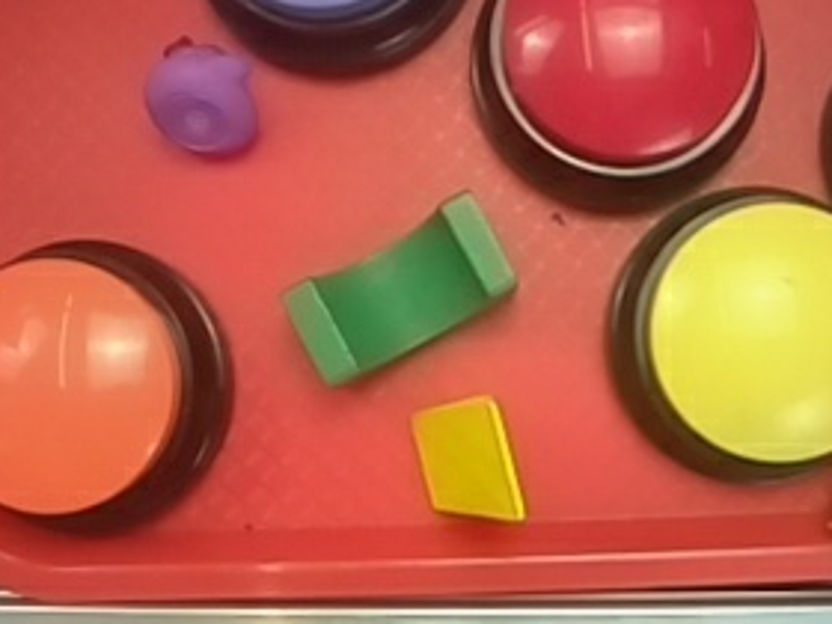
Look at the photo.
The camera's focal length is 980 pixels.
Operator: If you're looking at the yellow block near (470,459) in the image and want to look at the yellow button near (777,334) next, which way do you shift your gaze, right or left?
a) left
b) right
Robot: b)
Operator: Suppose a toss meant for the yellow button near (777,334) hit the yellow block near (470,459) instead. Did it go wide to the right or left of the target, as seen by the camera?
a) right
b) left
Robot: b)
